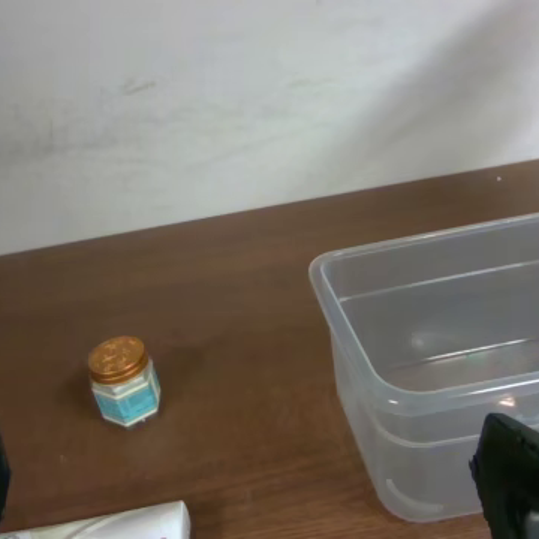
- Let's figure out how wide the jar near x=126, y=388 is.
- around 0.041 metres
